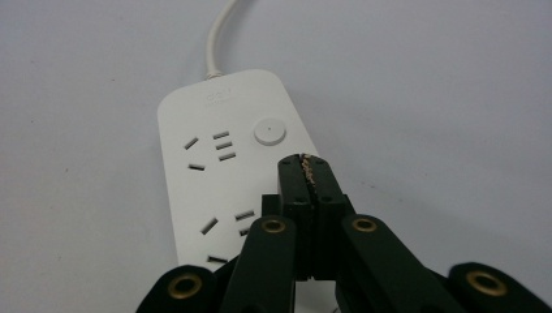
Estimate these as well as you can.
In this image, the spot at pixel <391, 174> is behind the spot at pixel <324, 291> by roughly 0.066 m.
The spot at pixel <47, 81> appears at a camera distance of 0.201 m.
Measured from the camera, the farther of the spot at pixel <111, 60> and the white power strip at <224, 171> is the spot at pixel <111, 60>.
The distance from the camera to the round button at <270, 131> is 0.128 m.
In this image, the depth of the spot at pixel <142, 208> is roughly 0.146 m.
